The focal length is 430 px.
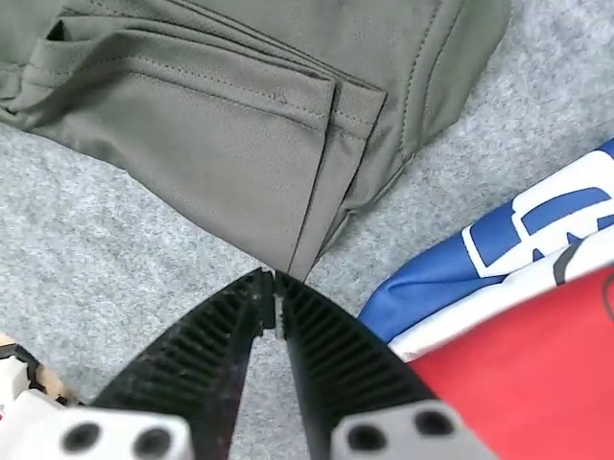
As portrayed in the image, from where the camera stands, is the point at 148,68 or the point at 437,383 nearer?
the point at 437,383

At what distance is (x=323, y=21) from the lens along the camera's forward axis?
0.533 ft

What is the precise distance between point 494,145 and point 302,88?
0.082m

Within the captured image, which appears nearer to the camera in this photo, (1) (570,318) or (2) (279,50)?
(1) (570,318)

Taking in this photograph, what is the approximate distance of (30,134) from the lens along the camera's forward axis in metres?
0.190

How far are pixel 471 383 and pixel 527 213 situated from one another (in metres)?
0.070

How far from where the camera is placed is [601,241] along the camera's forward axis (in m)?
0.153

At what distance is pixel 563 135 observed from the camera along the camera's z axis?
6.99 inches

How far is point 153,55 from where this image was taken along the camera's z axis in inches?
6.69

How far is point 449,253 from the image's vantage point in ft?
0.607

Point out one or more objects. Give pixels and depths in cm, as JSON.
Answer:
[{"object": "olive cloth", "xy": [222, 115], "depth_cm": 17.9}]

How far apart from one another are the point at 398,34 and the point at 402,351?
0.124 meters

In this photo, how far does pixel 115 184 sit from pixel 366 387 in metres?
0.156

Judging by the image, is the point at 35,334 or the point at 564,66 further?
the point at 35,334

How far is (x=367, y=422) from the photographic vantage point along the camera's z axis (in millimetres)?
77

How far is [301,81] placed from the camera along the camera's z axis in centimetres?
17.0

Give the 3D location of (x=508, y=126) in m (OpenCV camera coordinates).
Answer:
(0.084, -0.039, 0.177)

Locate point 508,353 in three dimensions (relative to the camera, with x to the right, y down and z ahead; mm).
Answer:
(69, 43, 146)
